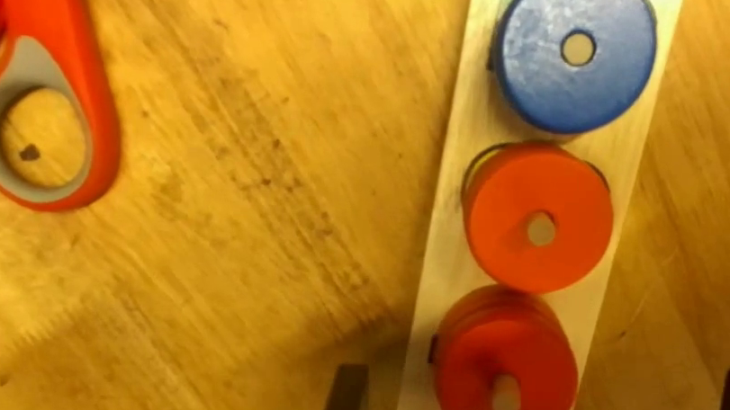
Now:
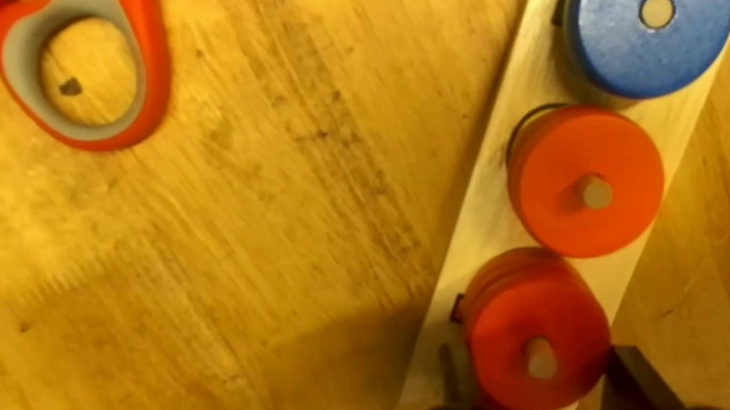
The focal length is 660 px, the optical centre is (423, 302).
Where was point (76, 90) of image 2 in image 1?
[35, 155]
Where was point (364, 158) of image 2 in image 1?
[307, 202]
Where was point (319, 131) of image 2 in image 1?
[263, 179]
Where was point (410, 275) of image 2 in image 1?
[361, 310]
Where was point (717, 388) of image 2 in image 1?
[680, 409]
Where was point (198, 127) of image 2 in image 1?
[149, 182]
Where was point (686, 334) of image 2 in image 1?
[642, 356]
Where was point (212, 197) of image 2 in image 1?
[168, 247]
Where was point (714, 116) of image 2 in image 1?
[646, 139]
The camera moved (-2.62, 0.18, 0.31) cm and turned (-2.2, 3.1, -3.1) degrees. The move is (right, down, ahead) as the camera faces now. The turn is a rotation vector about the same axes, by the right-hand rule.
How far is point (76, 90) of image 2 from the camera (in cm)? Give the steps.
Same point in image 1: (35, 155)
Lens distortion: small
Without the rotation = (35, 155) rotated by (2.2, -3.1, 3.1) degrees = (-9, 100)
Disparity in x = -9 - 76 = -85 px
Pixels from centre = -9 - 423 = -432 px
Depth = (focal length * move right - pixels from centre * move ahead) / disparity = (660 * (-2.62) - (-432) * 0.31) / (-85) = (-1729.2 - (-133.92)) / (-85) = -1595.28 / (-85) = 18.8 cm
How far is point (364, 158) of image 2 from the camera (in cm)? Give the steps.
Same point in image 1: (307, 202)
Lens distortion: small
Without the rotation = (307, 202) rotated by (2.2, -3.1, 3.1) degrees = (275, 167)
Disparity in x = 275 - 364 = -89 px
Pixels from centre = 275 - 423 = -148 px
Depth = (focal length * move right - pixels from centre * move ahead) / disparity = (660 * (-2.62) - (-148) * 0.31) / (-89) = (-1729.2 - (-45.88)) / (-89) = -1683.32 / (-89) = 18.9 cm
